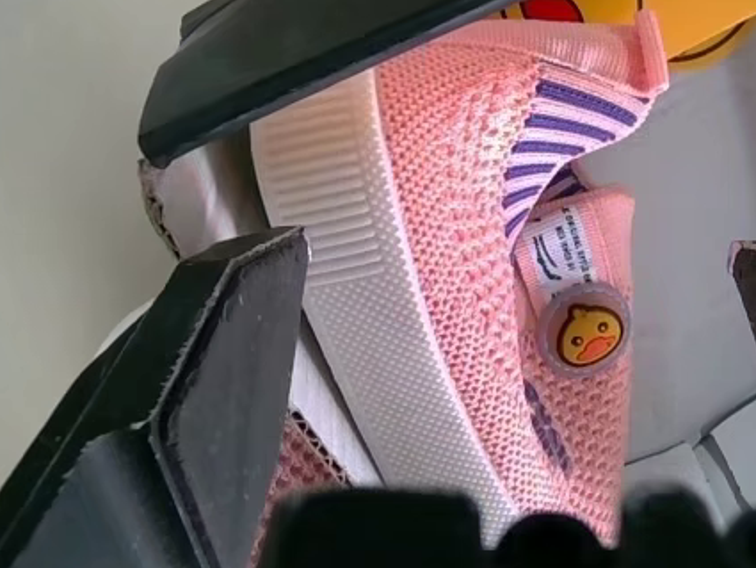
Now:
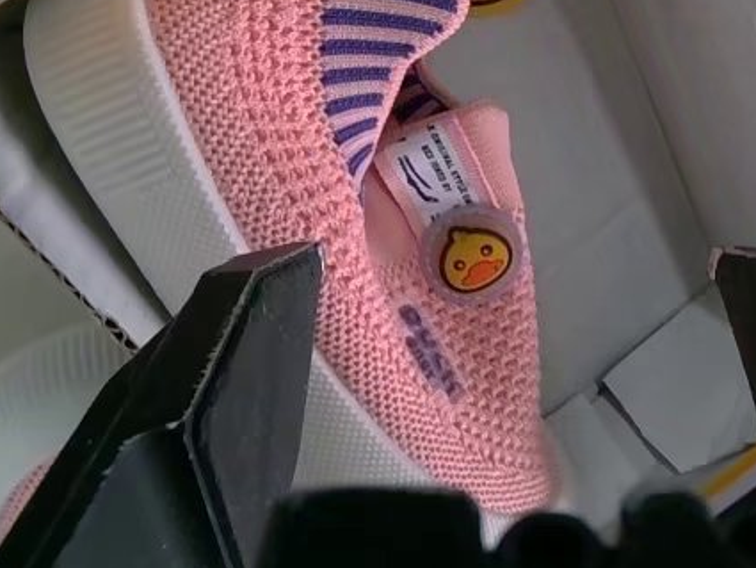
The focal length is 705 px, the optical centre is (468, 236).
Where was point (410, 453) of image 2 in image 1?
hidden
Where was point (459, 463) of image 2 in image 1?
hidden
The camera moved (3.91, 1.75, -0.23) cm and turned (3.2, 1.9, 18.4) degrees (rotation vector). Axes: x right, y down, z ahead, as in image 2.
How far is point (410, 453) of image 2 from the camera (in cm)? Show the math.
Match in image 1: hidden, so can't triangulate
Estimated depth ≈ 13.3 cm
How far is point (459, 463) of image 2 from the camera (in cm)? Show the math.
Match in image 1: hidden, so can't triangulate
Estimated depth ≈ 14.1 cm
